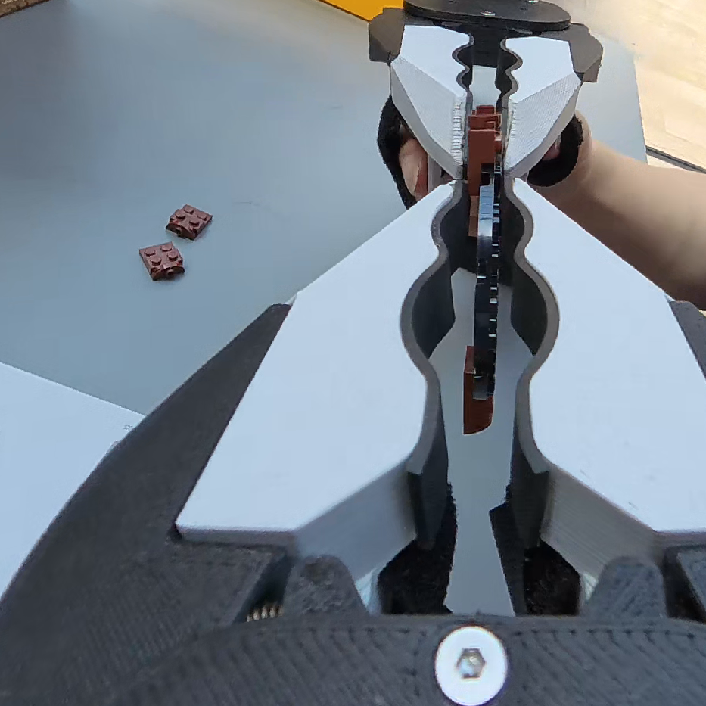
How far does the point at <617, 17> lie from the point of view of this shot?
2.449 m.
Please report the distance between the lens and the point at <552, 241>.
0.103 m.
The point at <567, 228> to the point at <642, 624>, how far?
0.071 m.
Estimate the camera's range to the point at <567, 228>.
0.105 m.
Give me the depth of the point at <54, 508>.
0.279 m.
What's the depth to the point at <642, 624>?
0.054 m.
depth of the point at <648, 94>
2.103 m.
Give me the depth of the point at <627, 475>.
0.068 m.
